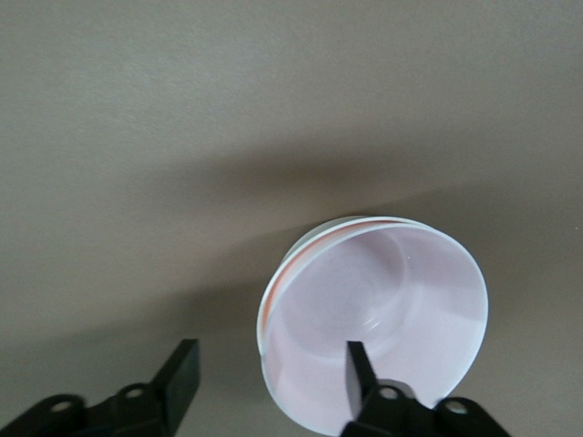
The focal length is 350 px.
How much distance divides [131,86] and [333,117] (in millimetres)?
105

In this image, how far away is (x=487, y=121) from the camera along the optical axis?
0.205m

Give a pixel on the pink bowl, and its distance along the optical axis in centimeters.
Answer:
[382,300], 22.1 centimeters

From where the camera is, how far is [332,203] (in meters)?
0.207

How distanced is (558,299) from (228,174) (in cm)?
24.4

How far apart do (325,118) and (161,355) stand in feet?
0.577

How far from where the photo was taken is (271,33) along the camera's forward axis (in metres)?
0.177

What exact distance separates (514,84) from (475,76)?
0.079 ft

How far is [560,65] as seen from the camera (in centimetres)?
20.0

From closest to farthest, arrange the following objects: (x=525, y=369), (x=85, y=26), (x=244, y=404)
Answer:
(x=85, y=26)
(x=244, y=404)
(x=525, y=369)

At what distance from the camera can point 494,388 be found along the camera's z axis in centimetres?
26.4

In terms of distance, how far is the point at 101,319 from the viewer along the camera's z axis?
211 millimetres

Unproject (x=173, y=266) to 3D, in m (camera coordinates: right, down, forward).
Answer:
(-0.071, 0.026, 0.206)

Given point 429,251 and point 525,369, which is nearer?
point 429,251

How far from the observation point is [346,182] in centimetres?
20.4

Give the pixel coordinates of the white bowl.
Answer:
[293, 250]

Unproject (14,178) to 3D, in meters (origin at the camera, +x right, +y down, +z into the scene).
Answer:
(-0.147, -0.023, 0.183)

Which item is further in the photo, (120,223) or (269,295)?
(120,223)

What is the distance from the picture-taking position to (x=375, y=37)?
18.4 cm
